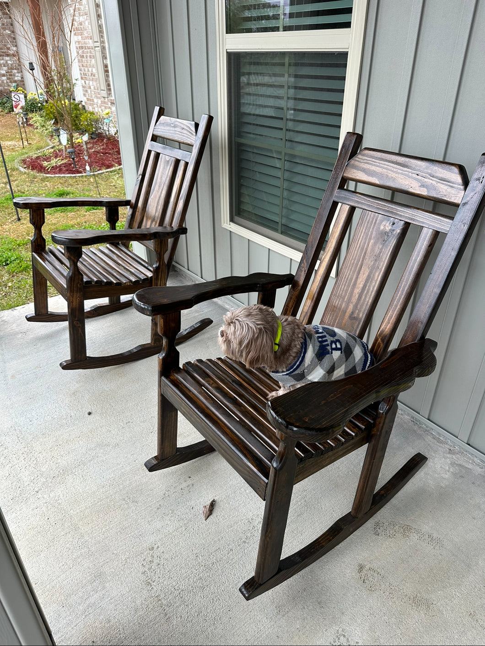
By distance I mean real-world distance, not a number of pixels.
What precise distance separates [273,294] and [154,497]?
2.78 feet

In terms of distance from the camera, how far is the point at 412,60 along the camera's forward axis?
148 centimetres

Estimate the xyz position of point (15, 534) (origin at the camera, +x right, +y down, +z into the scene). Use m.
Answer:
(-0.75, 0.70, 1.43)

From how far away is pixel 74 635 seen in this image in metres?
1.17

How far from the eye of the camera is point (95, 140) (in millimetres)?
4672

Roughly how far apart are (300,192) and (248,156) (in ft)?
1.41

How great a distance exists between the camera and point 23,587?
78cm

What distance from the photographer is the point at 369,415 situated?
4.42ft

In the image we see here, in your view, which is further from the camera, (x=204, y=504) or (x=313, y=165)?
(x=313, y=165)

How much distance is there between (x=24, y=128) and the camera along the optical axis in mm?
3992

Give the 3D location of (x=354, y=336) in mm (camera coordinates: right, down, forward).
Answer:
(362, 43, 1408)

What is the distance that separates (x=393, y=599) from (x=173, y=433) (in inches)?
33.9

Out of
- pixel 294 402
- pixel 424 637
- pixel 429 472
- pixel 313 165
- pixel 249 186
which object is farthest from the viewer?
pixel 249 186

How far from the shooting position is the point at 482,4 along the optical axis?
50.2 inches

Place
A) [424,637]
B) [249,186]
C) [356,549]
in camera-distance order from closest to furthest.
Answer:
[424,637], [356,549], [249,186]

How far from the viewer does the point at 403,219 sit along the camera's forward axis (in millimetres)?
1416

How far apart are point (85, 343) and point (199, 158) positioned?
1.10 metres

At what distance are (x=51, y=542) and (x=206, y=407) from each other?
683 mm

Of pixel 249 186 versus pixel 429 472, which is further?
pixel 249 186

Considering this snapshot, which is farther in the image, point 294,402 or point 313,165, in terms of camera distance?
point 313,165

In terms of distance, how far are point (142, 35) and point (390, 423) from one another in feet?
8.47

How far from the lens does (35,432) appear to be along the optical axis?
72.2 inches

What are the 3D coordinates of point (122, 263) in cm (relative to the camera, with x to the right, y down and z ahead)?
(-63, -32, 231)
